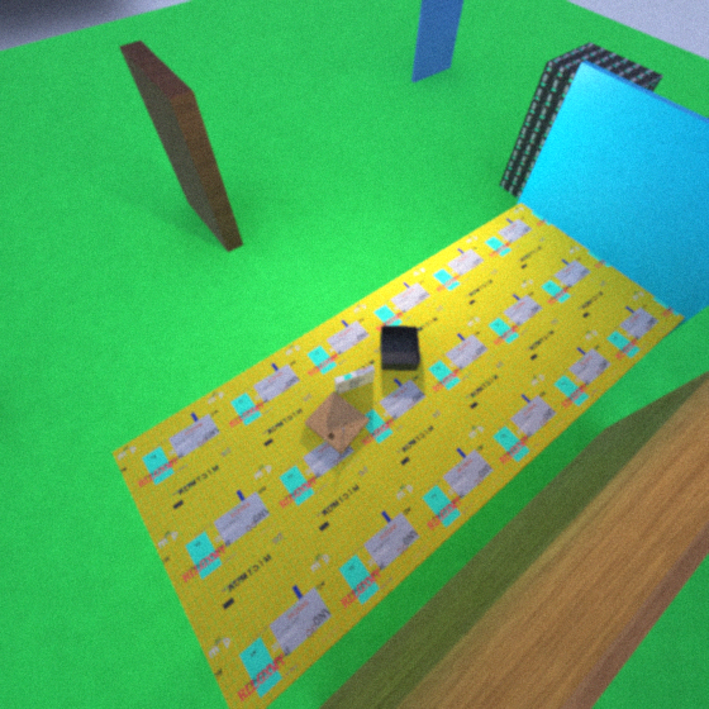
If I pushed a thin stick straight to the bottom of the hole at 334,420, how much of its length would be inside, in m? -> 0.003 m
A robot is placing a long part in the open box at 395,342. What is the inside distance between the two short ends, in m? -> 0.112 m
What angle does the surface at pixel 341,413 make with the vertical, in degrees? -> 86 deg
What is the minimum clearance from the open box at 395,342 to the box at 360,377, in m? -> 0.036 m
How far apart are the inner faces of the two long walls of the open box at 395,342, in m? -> 0.096 m
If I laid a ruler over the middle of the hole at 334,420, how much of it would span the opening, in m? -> 0.038 m
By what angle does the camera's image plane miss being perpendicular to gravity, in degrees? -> 29 deg
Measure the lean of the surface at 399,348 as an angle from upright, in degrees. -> 90 deg
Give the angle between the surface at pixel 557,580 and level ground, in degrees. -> 90 deg
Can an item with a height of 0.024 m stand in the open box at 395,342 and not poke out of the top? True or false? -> True
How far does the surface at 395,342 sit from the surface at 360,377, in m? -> 0.173 m
